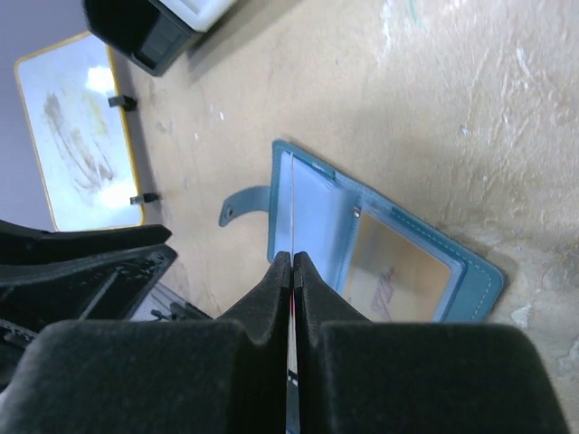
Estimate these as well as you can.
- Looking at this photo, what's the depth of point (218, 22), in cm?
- Around 27.7cm.
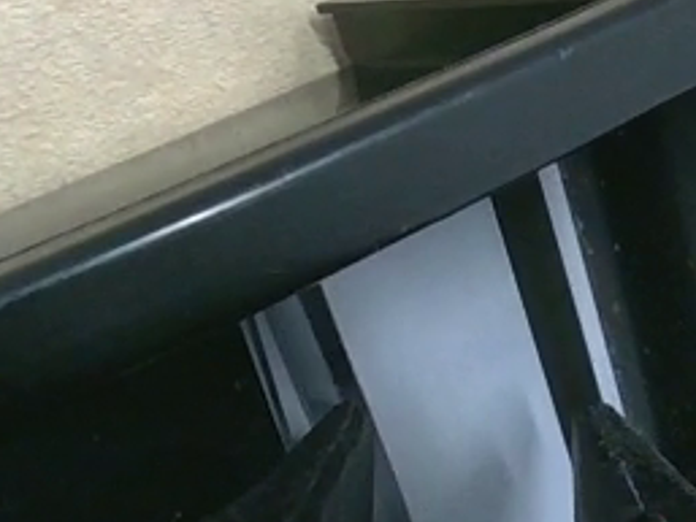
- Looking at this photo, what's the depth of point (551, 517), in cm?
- Around 16.8cm.
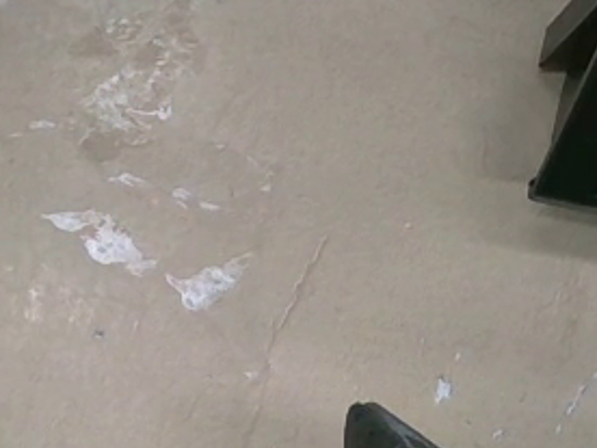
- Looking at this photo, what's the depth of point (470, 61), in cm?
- Around 30.4cm.
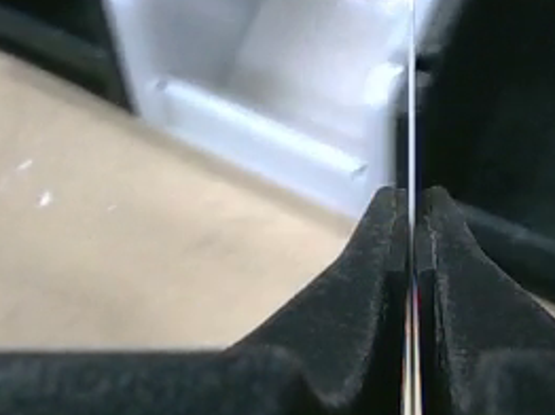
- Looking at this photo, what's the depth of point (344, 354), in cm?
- Around 7.9cm.
